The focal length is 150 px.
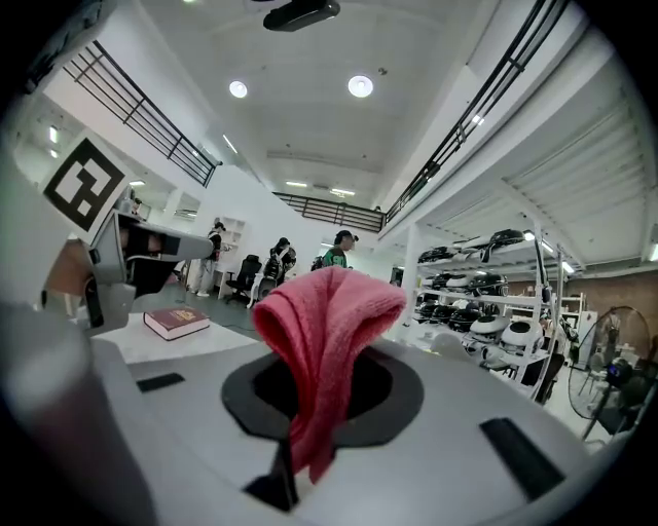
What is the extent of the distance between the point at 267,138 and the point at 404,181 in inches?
221.59

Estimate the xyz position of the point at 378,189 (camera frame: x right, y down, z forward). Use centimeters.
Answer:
(240.2, -321.7, 683.8)

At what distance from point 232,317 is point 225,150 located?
7062 millimetres

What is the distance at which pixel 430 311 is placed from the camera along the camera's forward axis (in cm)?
199.4

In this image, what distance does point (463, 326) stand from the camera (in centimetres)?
125.7

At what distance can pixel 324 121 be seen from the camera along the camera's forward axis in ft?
13.687

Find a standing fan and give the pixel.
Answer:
(616, 370)

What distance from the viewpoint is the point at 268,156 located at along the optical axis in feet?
20.817

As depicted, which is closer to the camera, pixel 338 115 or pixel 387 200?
pixel 338 115

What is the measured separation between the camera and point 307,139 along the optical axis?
16.608 feet

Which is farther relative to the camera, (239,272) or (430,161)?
(239,272)

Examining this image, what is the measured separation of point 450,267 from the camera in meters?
2.036

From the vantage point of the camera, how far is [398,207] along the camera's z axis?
427.7cm

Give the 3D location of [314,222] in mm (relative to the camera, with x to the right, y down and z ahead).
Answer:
(-506, -1221, 5363)

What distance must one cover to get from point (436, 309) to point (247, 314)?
10.448 feet

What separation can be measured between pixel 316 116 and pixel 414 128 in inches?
121.56

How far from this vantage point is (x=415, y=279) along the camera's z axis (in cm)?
245.1

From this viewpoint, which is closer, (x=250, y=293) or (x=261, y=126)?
(x=250, y=293)
